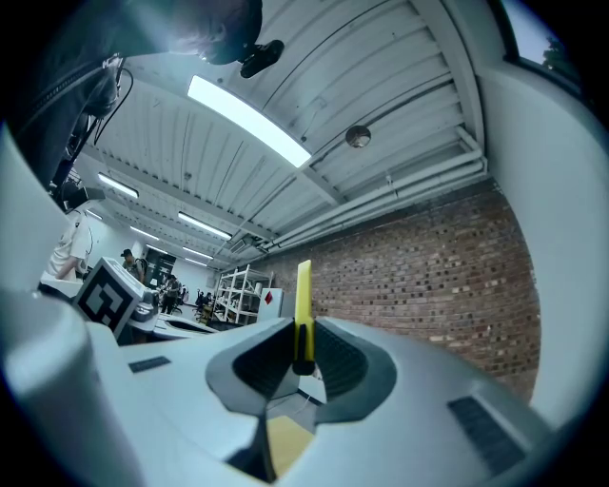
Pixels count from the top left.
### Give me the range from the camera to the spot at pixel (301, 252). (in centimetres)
266.5 centimetres

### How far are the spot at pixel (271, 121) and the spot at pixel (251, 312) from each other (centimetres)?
311.4 centimetres

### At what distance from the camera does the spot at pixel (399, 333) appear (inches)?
43.3 inches

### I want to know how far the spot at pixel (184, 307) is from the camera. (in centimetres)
407.7 centimetres

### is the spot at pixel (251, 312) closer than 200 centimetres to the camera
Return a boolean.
false

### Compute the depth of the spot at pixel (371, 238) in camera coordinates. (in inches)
67.5 inches

